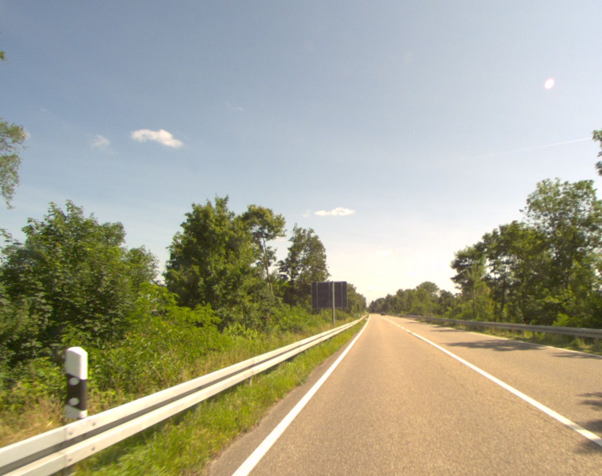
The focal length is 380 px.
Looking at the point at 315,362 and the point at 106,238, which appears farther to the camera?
the point at 106,238

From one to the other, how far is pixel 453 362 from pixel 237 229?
22246 millimetres

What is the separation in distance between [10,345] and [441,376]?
36.4ft

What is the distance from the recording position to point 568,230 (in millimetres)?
28860

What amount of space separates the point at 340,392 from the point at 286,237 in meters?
35.2

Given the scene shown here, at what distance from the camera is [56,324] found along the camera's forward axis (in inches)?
461

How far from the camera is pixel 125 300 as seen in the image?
45.6ft

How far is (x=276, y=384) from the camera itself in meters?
7.37

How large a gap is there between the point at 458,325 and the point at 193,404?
32999 mm

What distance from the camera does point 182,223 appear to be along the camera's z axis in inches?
979

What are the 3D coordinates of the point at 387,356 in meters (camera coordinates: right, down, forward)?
(3.19, 4.26, 13.06)

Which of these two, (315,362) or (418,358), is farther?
(418,358)

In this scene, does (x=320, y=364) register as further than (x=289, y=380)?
Yes

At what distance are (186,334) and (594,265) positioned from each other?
29708 mm

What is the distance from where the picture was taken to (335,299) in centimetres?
3461

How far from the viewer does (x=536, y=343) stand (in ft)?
48.6

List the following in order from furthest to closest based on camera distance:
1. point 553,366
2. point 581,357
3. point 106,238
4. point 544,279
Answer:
1. point 544,279
2. point 106,238
3. point 581,357
4. point 553,366

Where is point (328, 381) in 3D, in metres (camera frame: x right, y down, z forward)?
(0.67, 3.46, 8.83)

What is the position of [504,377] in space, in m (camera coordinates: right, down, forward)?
(4.91, 3.27, 7.98)

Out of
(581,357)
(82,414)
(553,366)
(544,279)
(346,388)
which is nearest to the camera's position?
(82,414)

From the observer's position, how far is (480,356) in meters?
11.7

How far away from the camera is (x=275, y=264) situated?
44801mm

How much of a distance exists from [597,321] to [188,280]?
26.5 metres
